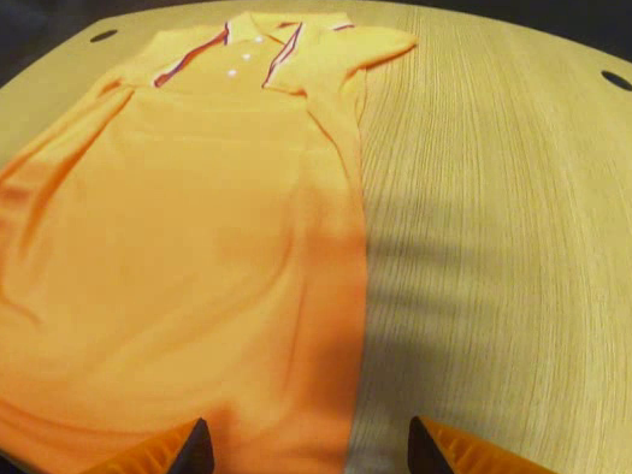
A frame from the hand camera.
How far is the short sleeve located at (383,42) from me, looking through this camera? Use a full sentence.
The distance from the camera to the short sleeve located at (383,42) is 0.383 meters.
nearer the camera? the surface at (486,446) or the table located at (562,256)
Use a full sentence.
Between the surface at (486,446) and the table located at (562,256), the one that comes first in depth is the surface at (486,446).
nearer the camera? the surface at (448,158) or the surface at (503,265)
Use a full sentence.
Looking at the surface at (448,158) and the surface at (503,265), what sits nearer the lens is the surface at (503,265).
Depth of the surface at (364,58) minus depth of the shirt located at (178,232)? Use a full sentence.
The range offset of the surface at (364,58) beyond the shirt located at (178,232) is 0.138 meters.
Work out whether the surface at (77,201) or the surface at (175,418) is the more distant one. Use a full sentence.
In terms of distance to the camera, between the surface at (77,201) and the surface at (175,418) the larger belongs to the surface at (77,201).
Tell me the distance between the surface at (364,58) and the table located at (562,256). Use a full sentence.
distance from the surface at (364,58) to the table located at (562,256) is roughly 0.283 meters
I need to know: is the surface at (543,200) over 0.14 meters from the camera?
Yes
